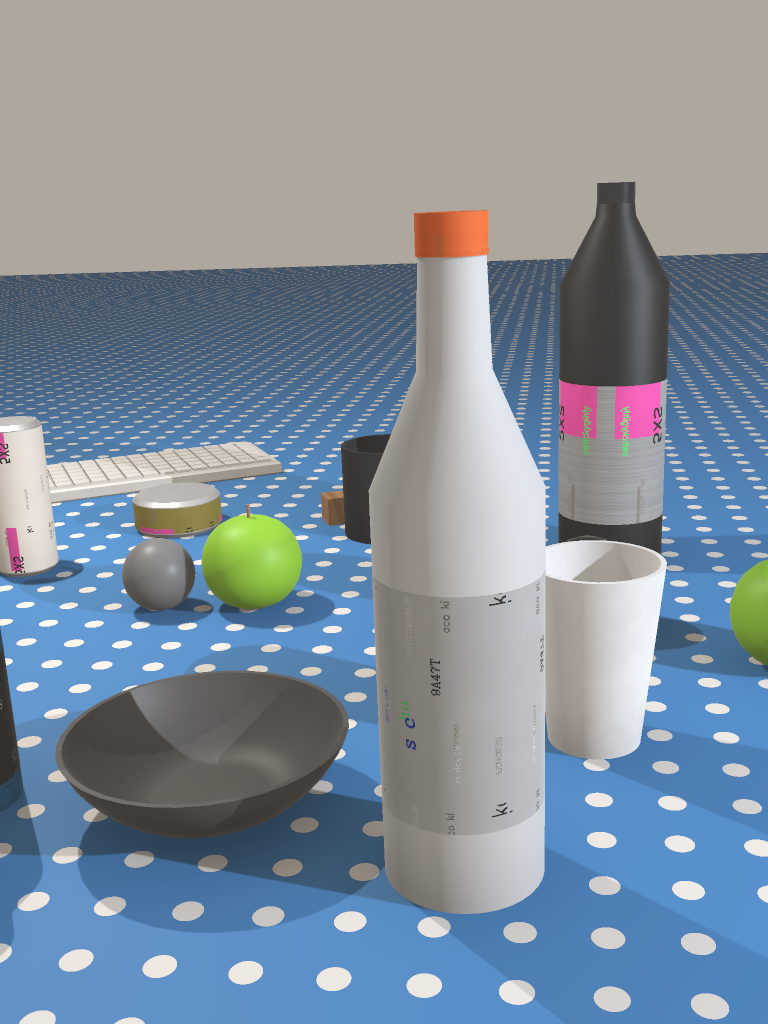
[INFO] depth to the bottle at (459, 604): 45.0 cm
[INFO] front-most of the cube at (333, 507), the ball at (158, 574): The ball
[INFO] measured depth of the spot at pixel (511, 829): 48.4 cm
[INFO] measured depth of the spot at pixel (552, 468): 126.4 cm
